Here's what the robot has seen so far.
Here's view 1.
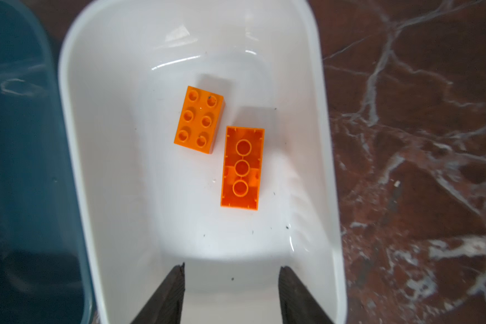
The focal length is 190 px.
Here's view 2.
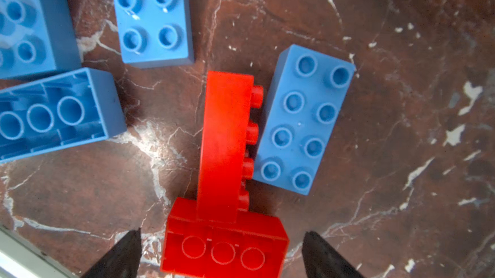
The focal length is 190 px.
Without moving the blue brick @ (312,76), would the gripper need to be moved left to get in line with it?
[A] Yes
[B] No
[B] No
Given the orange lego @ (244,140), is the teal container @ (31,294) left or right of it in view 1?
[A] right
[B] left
[B] left
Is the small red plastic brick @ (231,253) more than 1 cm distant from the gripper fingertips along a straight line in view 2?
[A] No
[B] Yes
[B] Yes
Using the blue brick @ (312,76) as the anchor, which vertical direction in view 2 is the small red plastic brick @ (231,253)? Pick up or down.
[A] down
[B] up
[A] down
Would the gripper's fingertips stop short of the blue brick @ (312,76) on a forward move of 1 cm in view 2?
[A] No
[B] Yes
[B] Yes
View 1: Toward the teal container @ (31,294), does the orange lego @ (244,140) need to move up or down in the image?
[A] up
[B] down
[B] down
